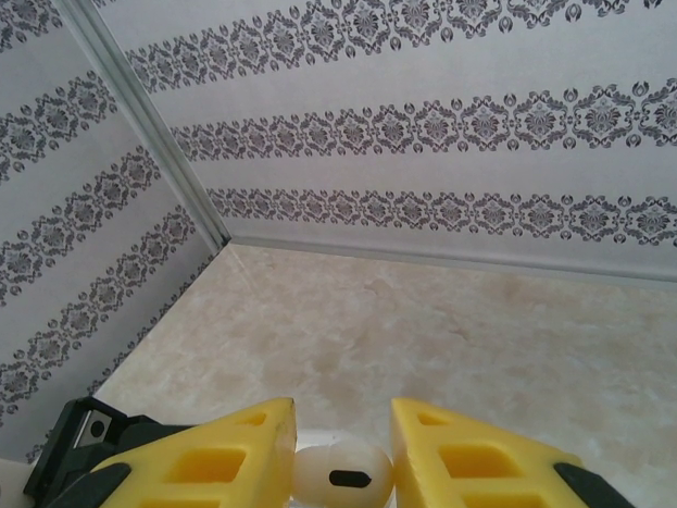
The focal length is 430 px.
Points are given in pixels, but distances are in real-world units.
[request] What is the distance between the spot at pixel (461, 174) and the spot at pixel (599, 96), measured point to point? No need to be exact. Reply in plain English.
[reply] My estimate is 7 inches.
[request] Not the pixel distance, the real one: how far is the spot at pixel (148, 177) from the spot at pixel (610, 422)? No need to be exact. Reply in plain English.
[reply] About 31 inches.
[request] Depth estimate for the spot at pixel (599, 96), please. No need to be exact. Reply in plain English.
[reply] 17 inches or so.
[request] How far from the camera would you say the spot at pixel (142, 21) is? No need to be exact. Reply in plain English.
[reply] That's 25 inches.
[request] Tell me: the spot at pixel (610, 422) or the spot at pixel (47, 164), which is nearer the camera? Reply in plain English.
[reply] The spot at pixel (610, 422) is the nearer one.
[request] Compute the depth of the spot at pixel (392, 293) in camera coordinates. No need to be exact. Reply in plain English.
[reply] About 25 inches.
